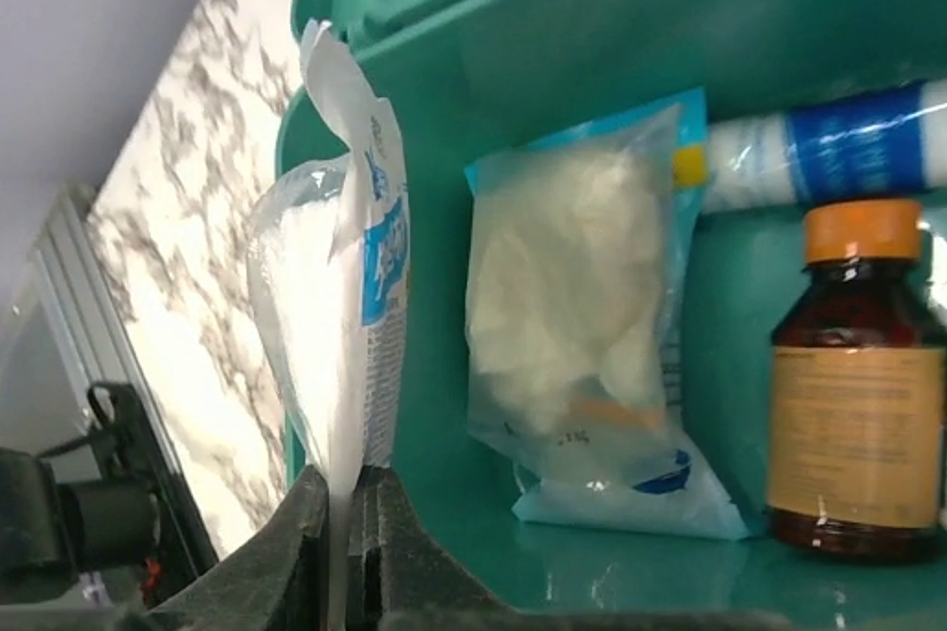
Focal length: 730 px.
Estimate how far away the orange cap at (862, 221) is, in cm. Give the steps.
True span ≈ 1.5 cm
Opposite edges: (861, 202), (864, 257)
Span in pixels = √((864 − 861)² + (257 − 202)²) = 55 px
Depth = focal length × true span / span in pixels = 730 × 1.5 / 55 = 19.9 cm
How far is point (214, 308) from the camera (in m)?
0.466
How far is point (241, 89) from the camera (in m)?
0.445
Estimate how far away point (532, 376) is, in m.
0.252
